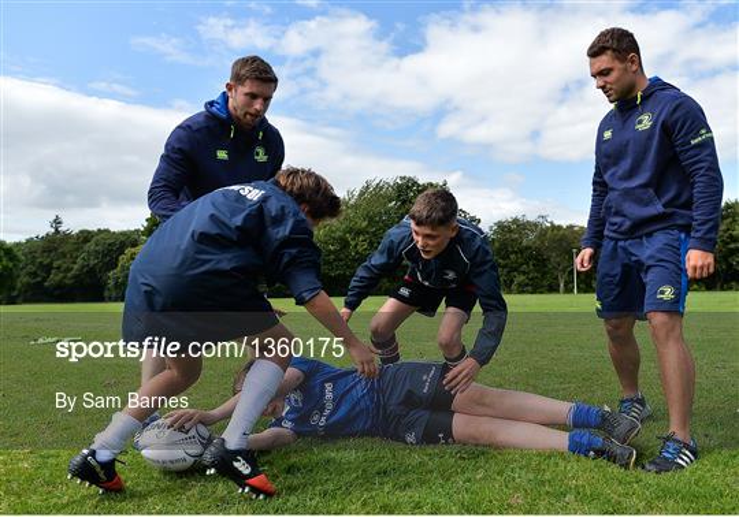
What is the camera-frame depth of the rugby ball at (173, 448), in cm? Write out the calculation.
Opposite edges: (135, 440), (211, 440)
Real span parallel to the image plane ≈ 39.5 cm
Apparent span = 211 - 135 = 76 px
Focal length ≈ 650 px
Depth = focal length × real span / apparent span = 650 × 39.5 / 76 = 337.8 cm
